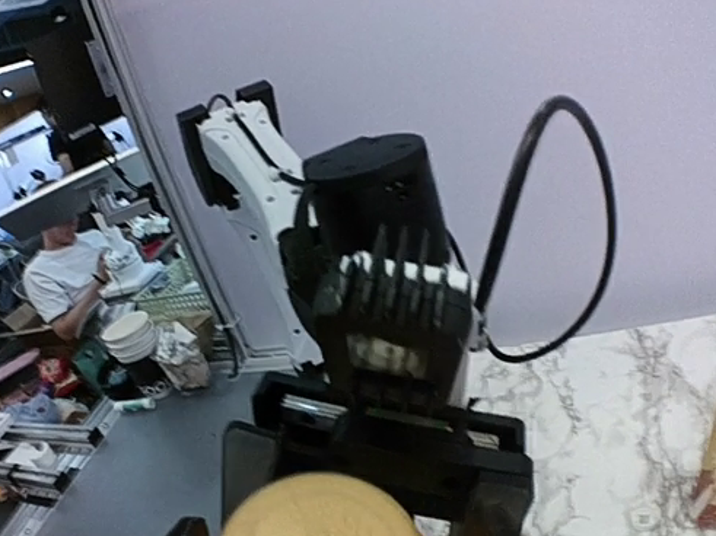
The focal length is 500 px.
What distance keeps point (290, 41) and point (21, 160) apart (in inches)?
142.46

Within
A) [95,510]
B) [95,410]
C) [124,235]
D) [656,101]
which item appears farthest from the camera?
[124,235]

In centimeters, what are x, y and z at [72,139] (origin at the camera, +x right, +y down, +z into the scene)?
(-51.0, -23.8, 78.4)

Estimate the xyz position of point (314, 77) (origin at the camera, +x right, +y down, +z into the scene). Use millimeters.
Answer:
(-55, -250, 628)

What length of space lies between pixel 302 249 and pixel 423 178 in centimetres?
12.0

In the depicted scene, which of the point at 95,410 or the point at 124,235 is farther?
the point at 124,235

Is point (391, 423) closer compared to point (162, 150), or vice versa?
point (391, 423)

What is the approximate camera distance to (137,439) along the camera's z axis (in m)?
0.728

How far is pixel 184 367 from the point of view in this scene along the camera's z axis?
2.525ft

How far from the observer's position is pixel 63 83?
76.4 centimetres

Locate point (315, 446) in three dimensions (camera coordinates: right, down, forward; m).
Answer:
(-0.015, 0.064, 0.172)

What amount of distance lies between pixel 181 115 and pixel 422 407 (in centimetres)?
36.0

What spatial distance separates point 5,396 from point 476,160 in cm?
272.7

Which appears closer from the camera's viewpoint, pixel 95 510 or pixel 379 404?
pixel 379 404

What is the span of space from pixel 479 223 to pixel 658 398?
0.333 meters

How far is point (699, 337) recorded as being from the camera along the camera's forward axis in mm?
586

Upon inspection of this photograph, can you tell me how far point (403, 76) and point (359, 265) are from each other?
55.4 cm

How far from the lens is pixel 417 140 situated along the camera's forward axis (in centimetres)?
21.5

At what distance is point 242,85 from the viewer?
0.648 m

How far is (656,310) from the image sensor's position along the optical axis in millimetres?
685

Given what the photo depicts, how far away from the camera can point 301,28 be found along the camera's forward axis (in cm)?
59.8

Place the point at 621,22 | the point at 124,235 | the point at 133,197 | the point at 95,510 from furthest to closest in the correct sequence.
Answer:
1. the point at 124,235
2. the point at 133,197
3. the point at 95,510
4. the point at 621,22

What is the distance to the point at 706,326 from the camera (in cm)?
59.6
